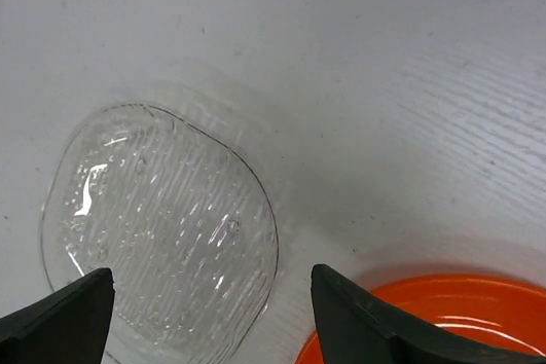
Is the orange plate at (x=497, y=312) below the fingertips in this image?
yes

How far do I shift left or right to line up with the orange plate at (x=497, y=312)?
11.5 centimeters to the right

